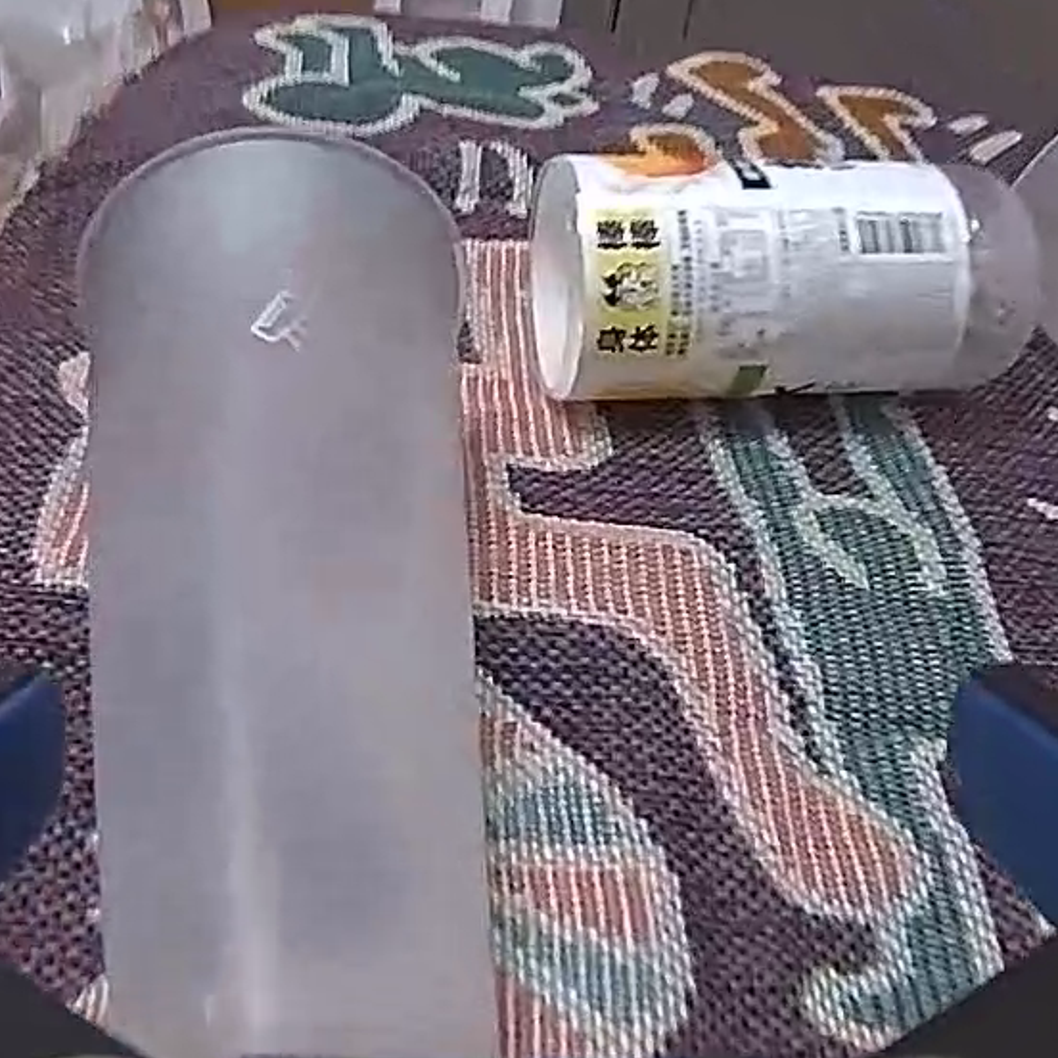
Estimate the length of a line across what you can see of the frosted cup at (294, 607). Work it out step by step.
True span ≈ 6.3 cm
Edges: (89, 619), (469, 598)
Span in the image = √((469 - 89)² + (619 - 598)²) = 381 px
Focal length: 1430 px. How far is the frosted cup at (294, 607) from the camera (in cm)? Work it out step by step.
Distance from the camera = focal length · true span / span in the image = 1430 · 6.3 / 381 = 23.6 cm
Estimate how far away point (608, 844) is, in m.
0.250
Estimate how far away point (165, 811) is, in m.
0.187
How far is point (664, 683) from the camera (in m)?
0.286
